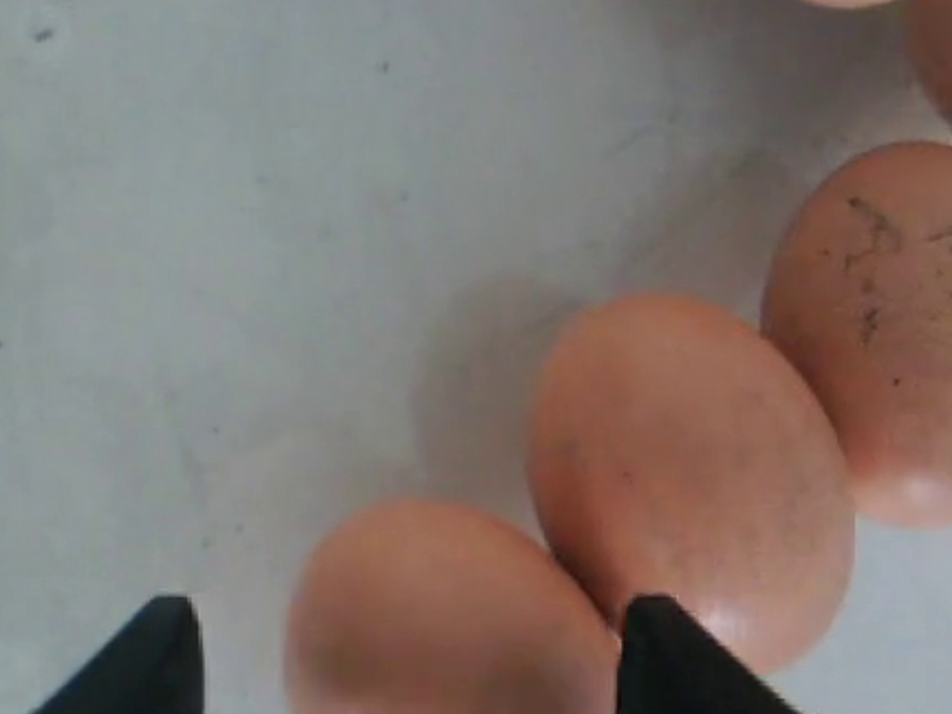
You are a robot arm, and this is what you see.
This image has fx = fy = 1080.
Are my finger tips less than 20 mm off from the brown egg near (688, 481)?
no
